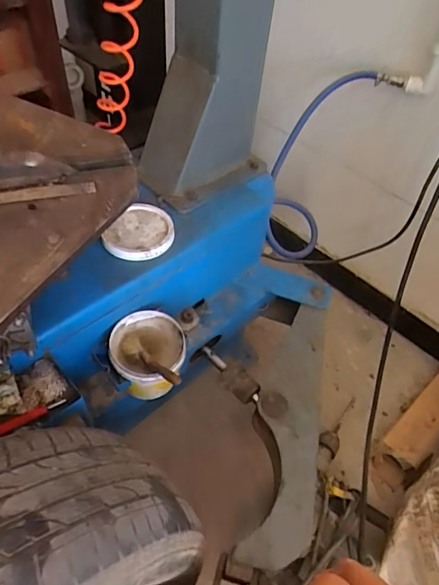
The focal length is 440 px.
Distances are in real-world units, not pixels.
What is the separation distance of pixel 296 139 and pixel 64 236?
723mm

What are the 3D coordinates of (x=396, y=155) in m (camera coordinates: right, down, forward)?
(0.416, -0.321, 1.041)

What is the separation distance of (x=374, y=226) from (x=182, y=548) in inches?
37.13

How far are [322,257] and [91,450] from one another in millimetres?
893

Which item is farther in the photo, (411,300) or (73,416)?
(411,300)

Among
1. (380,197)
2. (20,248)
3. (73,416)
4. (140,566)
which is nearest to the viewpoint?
(140,566)

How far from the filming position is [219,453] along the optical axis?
3.474 feet

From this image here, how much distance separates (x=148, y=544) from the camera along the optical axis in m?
0.47

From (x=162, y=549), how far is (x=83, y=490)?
0.359 ft

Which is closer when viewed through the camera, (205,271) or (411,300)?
(205,271)

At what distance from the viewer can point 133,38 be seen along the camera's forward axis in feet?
2.66

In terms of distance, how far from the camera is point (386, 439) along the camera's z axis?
1.09 metres

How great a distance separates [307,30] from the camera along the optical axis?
3.833 feet

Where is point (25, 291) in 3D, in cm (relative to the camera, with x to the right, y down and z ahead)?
(-19.9, -0.1, 45.6)

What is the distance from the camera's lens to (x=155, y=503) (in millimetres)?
519

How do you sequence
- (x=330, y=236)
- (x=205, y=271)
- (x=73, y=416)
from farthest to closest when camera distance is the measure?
(x=330, y=236), (x=205, y=271), (x=73, y=416)

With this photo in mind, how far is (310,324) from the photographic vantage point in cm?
91.8

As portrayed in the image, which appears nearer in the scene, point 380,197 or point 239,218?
point 239,218

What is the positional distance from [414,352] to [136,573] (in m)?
1.08

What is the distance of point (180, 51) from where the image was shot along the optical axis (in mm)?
764

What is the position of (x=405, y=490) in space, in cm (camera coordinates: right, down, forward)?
(43.2, 46.0, 103.2)

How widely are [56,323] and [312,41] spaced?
3.376ft

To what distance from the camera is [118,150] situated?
0.62 m
